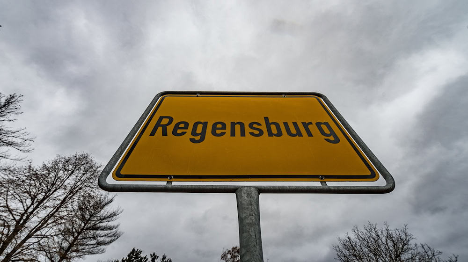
[INFO] the metal sign frame longest visible dimension: 1080 mm
